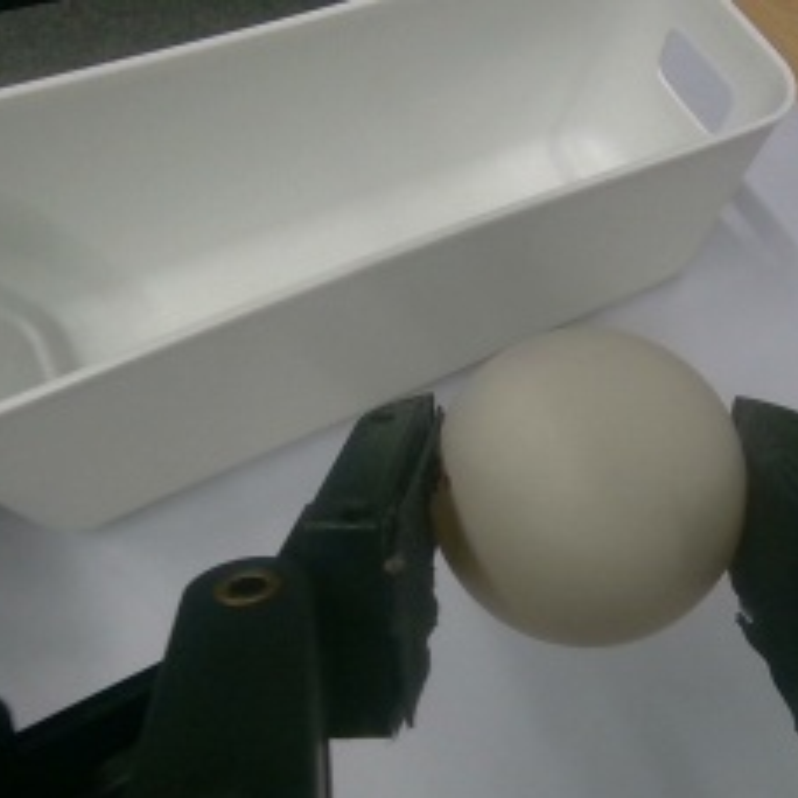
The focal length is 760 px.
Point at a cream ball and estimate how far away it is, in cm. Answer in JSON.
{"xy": [586, 512], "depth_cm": 8.5}
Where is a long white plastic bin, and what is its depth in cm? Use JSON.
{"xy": [243, 225], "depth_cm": 29.1}
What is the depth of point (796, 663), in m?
0.080
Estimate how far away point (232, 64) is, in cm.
23.2
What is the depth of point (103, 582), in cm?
24.5
